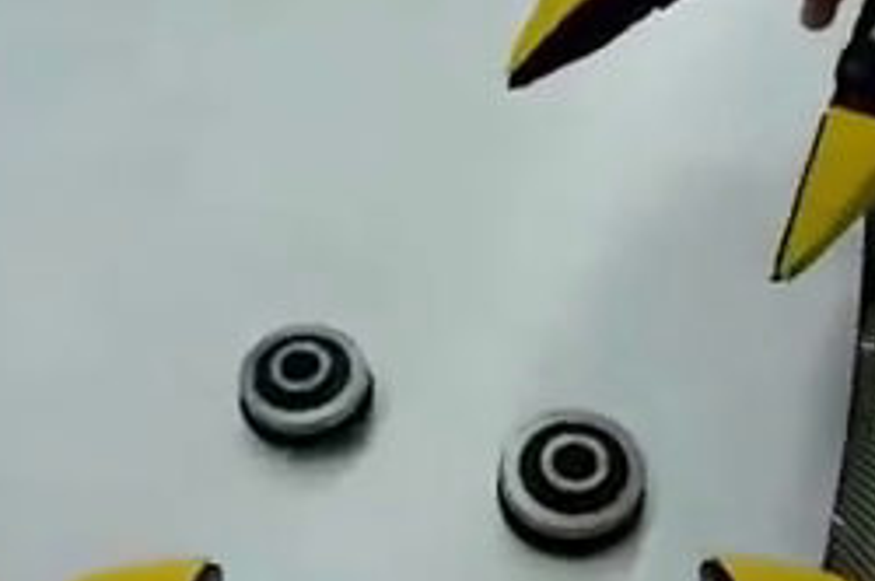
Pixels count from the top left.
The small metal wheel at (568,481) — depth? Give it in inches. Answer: 8 inches.
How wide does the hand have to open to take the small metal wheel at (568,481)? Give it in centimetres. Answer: Around 4 centimetres, I'd say.
